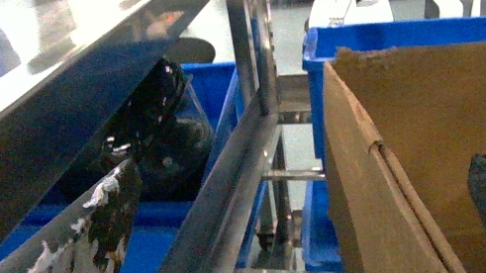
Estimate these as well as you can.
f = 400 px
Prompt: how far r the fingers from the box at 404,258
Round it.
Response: about 10 cm

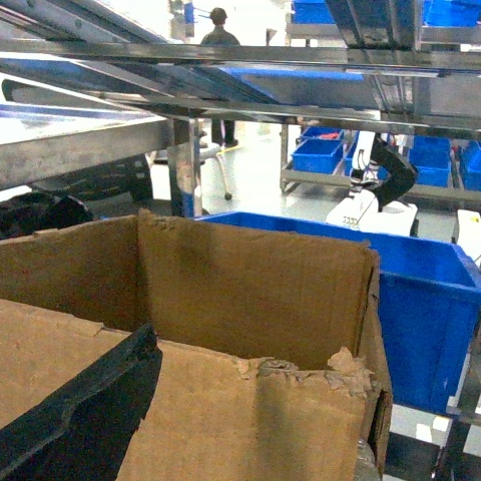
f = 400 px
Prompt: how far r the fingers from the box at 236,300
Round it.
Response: about 43 cm

